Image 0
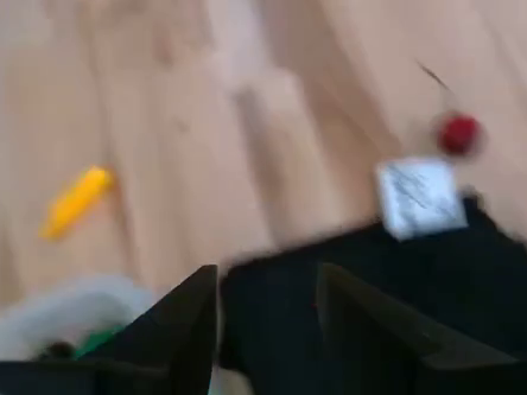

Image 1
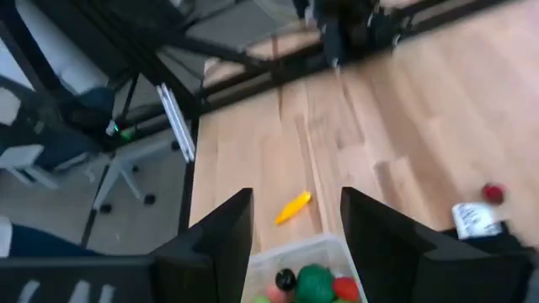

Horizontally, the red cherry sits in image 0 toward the right.
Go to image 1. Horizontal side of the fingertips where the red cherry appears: right
